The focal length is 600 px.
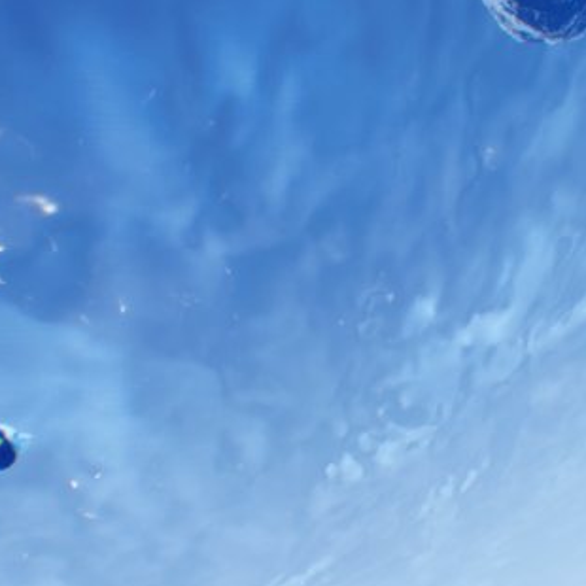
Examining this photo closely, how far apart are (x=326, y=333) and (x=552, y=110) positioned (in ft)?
23.7

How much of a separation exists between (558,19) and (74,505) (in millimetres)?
15005

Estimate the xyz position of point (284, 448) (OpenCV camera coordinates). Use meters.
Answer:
(-0.07, 4.38, 17.65)

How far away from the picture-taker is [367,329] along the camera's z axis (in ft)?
49.5

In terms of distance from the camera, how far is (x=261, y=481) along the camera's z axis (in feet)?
60.5

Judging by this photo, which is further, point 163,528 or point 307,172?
point 163,528

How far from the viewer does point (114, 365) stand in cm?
1305

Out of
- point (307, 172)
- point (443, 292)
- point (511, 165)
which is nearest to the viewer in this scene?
point (307, 172)

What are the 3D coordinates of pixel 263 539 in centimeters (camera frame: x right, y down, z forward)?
(-76, 826, 2127)

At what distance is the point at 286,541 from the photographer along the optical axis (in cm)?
2207

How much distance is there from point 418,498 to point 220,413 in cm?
1216

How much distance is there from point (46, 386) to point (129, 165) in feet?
17.0

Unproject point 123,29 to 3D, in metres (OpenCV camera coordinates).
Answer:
(-2.18, -3.56, 8.55)

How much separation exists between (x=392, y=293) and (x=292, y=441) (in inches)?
223

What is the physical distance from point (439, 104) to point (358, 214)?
2.72 meters

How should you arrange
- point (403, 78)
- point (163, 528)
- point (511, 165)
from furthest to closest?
point (163, 528) → point (511, 165) → point (403, 78)

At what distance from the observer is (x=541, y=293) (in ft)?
55.0

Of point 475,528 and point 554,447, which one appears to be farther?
point 475,528

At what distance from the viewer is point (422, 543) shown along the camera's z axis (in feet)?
92.0

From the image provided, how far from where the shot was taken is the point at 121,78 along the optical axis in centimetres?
902

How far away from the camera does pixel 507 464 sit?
2525 centimetres

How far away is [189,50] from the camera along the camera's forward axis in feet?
29.5

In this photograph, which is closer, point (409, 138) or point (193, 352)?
point (409, 138)
